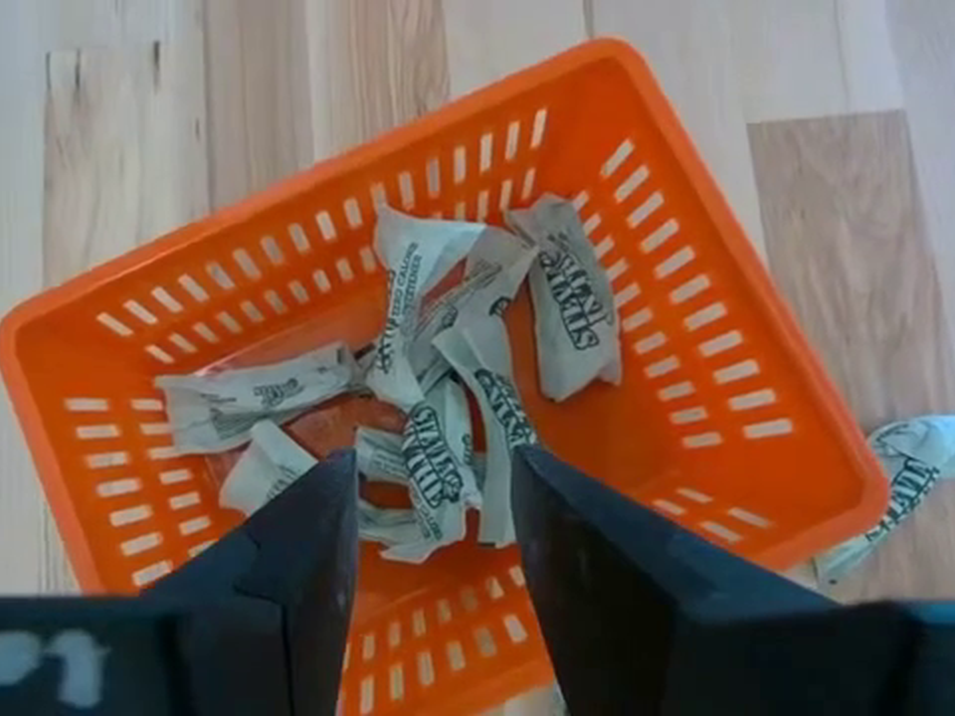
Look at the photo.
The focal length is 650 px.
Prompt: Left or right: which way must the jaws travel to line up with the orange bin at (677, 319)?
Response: right

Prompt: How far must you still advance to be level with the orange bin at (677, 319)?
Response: 5.2 centimeters

